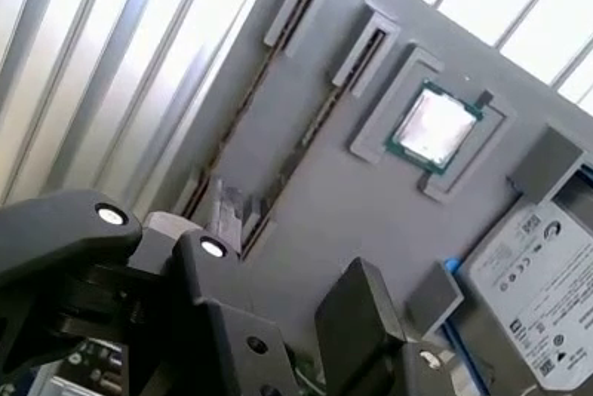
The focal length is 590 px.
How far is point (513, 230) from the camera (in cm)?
30.8
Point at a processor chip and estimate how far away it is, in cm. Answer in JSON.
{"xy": [436, 125], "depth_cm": 29.0}
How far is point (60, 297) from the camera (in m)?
0.098
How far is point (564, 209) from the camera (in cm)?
28.4
